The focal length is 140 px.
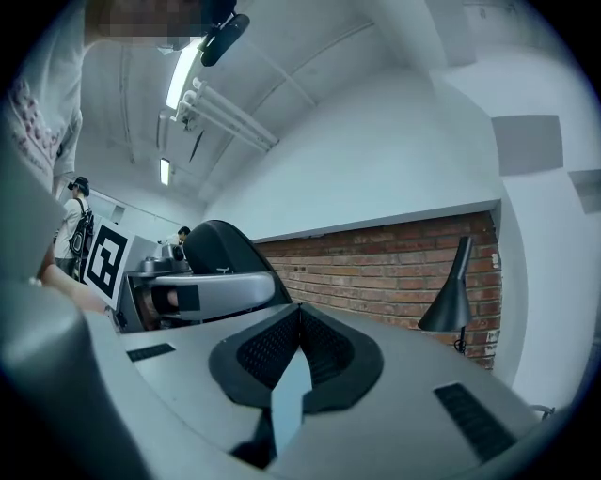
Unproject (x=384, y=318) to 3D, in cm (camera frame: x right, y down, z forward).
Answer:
(38.4, 36.6, 55.6)

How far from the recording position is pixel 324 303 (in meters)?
0.788

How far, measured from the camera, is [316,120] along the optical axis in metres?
1.323

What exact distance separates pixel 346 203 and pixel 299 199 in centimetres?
40.9

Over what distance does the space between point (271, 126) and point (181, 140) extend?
1817 millimetres

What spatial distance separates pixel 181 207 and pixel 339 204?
459.7 cm

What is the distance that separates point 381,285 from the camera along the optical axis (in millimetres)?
619

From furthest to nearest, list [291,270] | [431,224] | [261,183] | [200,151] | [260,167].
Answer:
[200,151]
[260,167]
[261,183]
[291,270]
[431,224]

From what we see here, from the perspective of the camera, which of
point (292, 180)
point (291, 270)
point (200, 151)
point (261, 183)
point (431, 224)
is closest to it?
point (431, 224)

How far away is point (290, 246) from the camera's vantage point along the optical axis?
114.0 centimetres

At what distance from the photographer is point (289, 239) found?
1.178 meters

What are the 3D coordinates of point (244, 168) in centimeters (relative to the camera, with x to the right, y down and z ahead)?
(-110.5, -139.6, 249.8)

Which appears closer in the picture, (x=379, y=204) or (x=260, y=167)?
(x=379, y=204)

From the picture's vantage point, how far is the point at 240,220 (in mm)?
1719

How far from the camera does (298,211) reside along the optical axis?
1.011 meters

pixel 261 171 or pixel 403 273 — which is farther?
pixel 261 171

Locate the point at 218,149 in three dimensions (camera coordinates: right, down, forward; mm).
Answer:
(-1563, -1716, 2214)

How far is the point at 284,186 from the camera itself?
1258 millimetres

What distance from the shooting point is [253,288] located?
4.13 inches

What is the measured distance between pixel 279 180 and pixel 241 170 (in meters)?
1.794

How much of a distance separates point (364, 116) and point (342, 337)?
137.1 cm

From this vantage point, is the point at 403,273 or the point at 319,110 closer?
the point at 403,273

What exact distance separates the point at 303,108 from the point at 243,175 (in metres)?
1.508
